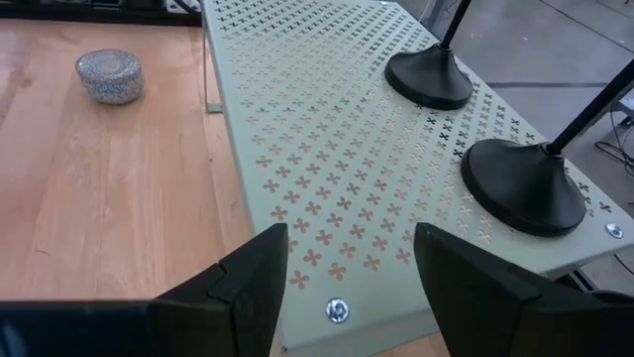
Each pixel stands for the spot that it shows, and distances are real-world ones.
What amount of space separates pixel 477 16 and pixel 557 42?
2.860 ft

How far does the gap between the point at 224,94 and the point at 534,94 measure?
296.7 centimetres

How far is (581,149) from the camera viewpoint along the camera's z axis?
2055mm

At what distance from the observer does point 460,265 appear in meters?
0.077

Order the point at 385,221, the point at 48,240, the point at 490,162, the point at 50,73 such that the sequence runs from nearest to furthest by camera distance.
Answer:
the point at 385,221
the point at 490,162
the point at 48,240
the point at 50,73

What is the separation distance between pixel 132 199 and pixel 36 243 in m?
0.072

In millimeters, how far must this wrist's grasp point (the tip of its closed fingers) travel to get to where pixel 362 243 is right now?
32

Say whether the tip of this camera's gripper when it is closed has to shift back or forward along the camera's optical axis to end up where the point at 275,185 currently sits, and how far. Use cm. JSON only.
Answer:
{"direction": "forward", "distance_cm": 4.1}

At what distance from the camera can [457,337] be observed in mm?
79

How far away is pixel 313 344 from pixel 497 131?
0.192 metres

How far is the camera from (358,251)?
5.33 inches

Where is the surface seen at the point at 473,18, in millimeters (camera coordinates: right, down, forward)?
(1676, -1760, 3451)

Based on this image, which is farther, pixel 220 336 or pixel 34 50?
pixel 34 50

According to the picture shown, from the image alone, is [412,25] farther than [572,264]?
Yes

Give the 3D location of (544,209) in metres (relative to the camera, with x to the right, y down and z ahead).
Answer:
(0.113, 0.015, 0.160)

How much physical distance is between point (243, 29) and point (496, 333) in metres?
0.255

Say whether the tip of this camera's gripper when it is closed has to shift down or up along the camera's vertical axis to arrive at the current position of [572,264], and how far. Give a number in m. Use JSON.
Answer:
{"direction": "down", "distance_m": 0.023}

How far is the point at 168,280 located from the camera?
0.805 ft

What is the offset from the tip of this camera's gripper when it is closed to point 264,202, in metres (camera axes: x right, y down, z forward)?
(-0.035, -0.008, 0.034)

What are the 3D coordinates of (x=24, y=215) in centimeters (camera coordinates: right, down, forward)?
(-23.9, 2.9, 25.7)

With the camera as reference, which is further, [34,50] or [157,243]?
[34,50]

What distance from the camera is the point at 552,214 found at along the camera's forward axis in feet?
0.524

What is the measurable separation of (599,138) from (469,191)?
276.6 cm

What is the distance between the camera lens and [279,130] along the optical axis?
0.177 m

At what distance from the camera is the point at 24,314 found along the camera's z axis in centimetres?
3.5

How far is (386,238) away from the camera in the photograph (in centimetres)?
14.2

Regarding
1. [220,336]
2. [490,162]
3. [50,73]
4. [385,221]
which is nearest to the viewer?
[220,336]
